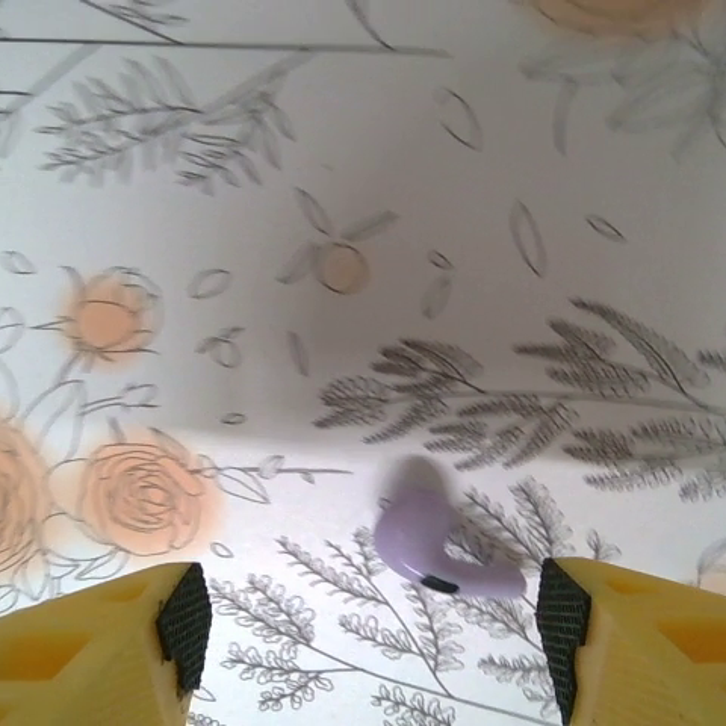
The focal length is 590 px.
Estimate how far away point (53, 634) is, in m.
0.069
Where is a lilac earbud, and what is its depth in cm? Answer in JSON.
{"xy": [415, 525], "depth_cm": 11.8}
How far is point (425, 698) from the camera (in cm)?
13.0
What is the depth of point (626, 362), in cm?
11.1
